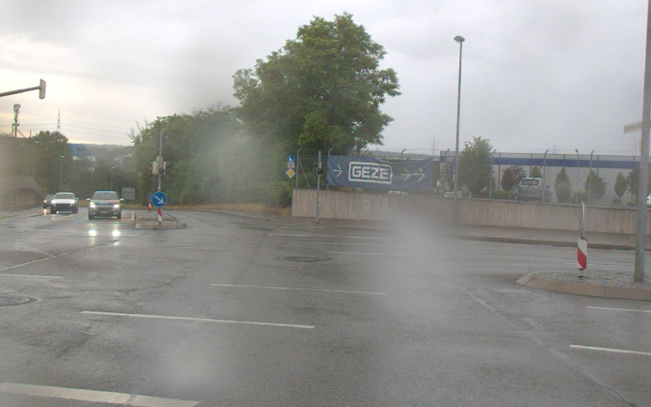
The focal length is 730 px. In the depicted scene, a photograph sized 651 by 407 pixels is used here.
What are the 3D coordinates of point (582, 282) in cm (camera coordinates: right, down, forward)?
(421, 122, 1186)

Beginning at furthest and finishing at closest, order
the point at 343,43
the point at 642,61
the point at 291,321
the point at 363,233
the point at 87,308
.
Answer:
the point at 343,43 → the point at 363,233 → the point at 642,61 → the point at 87,308 → the point at 291,321

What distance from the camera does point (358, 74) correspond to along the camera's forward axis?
144ft

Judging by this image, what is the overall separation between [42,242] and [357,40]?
24.4 meters

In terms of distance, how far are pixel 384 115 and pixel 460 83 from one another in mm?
10132

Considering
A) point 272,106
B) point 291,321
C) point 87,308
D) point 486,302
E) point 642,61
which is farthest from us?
point 272,106

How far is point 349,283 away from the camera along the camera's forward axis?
1228 centimetres

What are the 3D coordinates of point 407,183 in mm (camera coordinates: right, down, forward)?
(3909, -892, 34566)

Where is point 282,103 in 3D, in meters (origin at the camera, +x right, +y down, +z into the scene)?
(-2.66, -5.89, 44.75)

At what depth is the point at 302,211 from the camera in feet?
130

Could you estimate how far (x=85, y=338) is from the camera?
24.8ft

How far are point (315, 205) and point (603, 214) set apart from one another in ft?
52.2

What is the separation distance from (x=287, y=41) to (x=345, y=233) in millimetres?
22830

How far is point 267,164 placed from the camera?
175 ft

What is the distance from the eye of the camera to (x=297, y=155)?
4469 cm

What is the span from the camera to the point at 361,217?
120 ft

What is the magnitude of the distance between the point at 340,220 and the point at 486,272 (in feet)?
70.4

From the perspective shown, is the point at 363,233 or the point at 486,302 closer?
the point at 486,302

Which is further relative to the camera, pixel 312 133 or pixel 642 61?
pixel 312 133

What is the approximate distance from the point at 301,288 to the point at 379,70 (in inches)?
1344

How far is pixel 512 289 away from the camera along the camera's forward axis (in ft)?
43.2

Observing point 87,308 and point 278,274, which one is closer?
point 87,308

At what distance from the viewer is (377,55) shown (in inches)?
1718
